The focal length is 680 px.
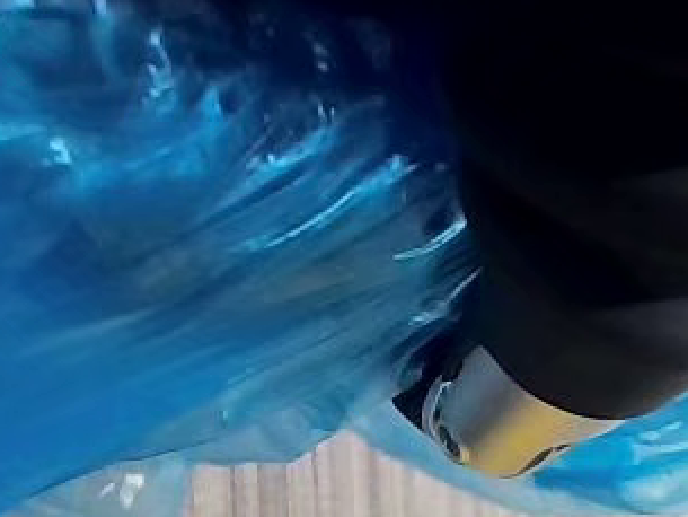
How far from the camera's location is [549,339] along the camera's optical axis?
0.232 feet

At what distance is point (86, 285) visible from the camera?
8.6 centimetres

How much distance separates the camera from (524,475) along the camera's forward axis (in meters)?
0.10

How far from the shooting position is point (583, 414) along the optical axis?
0.264 feet

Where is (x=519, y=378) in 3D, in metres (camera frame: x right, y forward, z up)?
(0.022, 0.081, -0.015)

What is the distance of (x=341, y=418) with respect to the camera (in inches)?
4.11

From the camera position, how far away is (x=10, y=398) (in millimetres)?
89

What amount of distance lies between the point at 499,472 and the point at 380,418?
2.1cm

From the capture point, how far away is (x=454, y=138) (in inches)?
2.88

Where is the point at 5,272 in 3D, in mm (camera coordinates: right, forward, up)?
(-40, 87, -2)

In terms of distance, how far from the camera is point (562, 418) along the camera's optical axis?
0.08m

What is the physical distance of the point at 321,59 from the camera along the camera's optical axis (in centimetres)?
7.9

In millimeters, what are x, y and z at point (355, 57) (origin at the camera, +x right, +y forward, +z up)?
(1, 79, 22)
